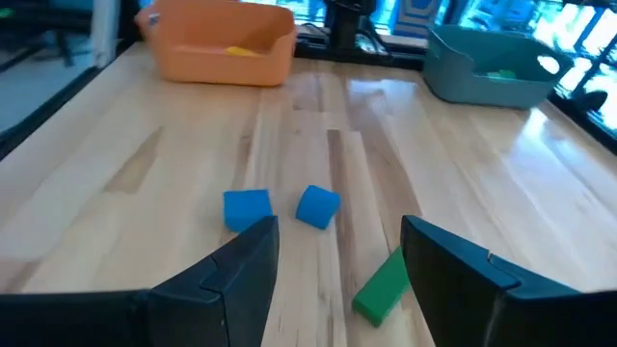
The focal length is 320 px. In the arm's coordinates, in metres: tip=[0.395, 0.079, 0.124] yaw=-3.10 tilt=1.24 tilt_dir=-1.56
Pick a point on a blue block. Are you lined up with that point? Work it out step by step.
Blue block: at (320, 201)
Going straight down, the gripper lands: below the image
Offset right in the image ≈ 0.005 m
Offset up in the image ≈ 0.127 m
Image right, in the arm's axes = (cos(yaw), sin(yaw)) = (cos(-3.10), sin(-3.10)) = (-0.999, -0.042)
Image up, in the arm's axes = (-sin(yaw), cos(yaw)) = (0.042, -0.999)
Move = offset right · image right + offset up · image up = 0.005 · (-0.999, -0.042) + 0.127 · (0.042, -0.999) = (0.000, -0.127) m
Target = tip + move = (0.395, 0.079) + (0.000, -0.127) = (0.395, -0.048) m
Distance to move = √(0.000² + (-0.127)²) = 0.127 m
Lined up (within 0.02 m)? 0.127 ≥ 0.02, so no
